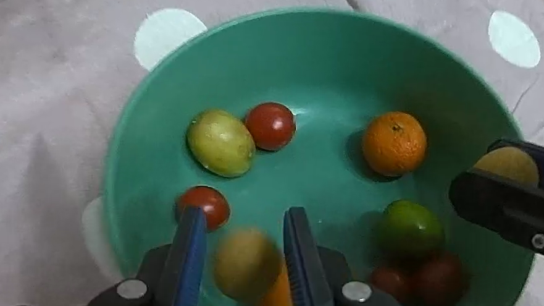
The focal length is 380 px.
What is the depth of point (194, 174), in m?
0.226
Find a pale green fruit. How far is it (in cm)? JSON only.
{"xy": [220, 143], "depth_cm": 21.7}
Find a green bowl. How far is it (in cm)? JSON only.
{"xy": [372, 54], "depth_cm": 22.7}
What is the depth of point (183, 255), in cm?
9.1
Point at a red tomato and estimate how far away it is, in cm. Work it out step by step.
Position in the image: (271, 125)
Edge pixels: (261, 104), (283, 147)
Size in pixels = sqrt((283 - 261)^2 + (147 - 104)^2) = 48 px
Actual size: about 3.1 cm
Depth = focal length * actual size / size in pixels = 380 * 3.1 / 48 = 24.5 cm
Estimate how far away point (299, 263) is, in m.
0.090
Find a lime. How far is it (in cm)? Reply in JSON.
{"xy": [410, 231], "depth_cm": 18.2}
